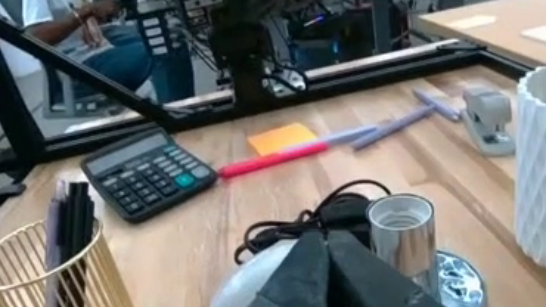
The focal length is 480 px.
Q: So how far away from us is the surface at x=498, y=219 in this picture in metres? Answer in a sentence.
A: Its depth is about 0.378 metres.
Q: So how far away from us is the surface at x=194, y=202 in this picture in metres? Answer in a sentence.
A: Its depth is about 0.515 metres.
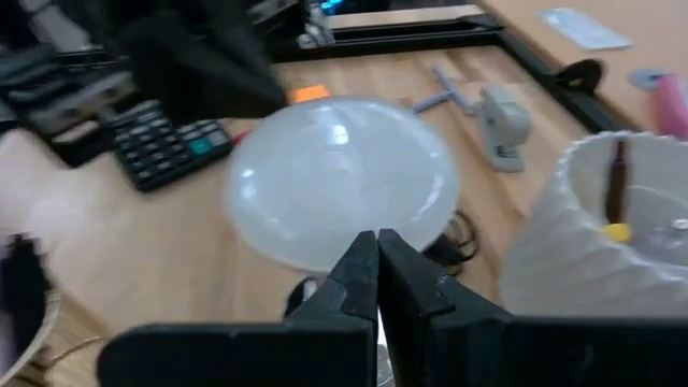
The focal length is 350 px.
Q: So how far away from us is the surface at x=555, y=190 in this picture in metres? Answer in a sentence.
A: Its depth is about 0.195 metres.
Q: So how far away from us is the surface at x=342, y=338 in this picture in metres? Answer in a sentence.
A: Its depth is about 0.034 metres.
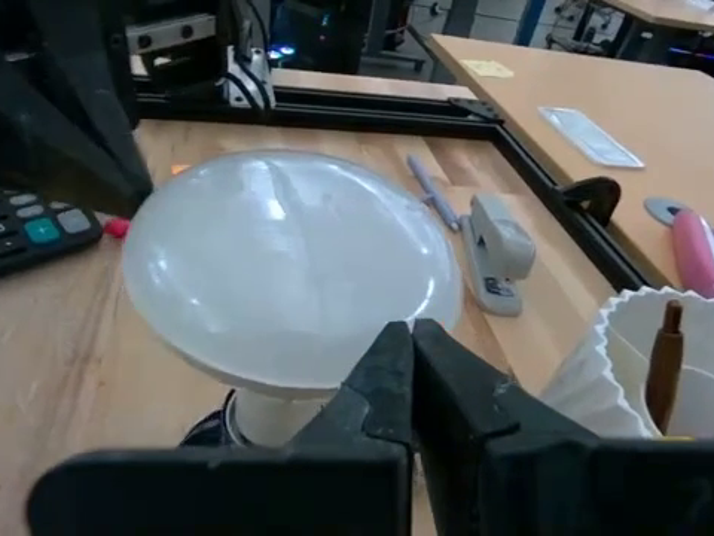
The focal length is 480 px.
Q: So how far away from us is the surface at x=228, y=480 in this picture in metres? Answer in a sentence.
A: Its depth is about 0.034 metres.
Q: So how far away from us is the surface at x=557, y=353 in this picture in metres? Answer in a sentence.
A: Its depth is about 0.344 metres.
